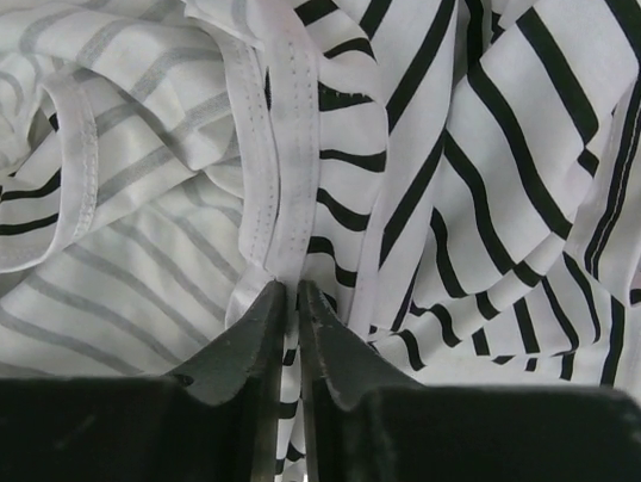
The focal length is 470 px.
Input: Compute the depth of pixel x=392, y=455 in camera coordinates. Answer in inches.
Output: Somewhere near 1.3 inches.
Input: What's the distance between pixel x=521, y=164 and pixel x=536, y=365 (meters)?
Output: Around 0.128 meters.
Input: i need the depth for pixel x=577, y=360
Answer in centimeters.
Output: It's 22.7 centimeters away.
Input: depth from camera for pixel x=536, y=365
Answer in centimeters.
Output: 22.6 centimeters from the camera.
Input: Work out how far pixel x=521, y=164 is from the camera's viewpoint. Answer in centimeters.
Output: It's roughly 13.7 centimeters from the lens.
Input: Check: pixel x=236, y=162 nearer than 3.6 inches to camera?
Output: no
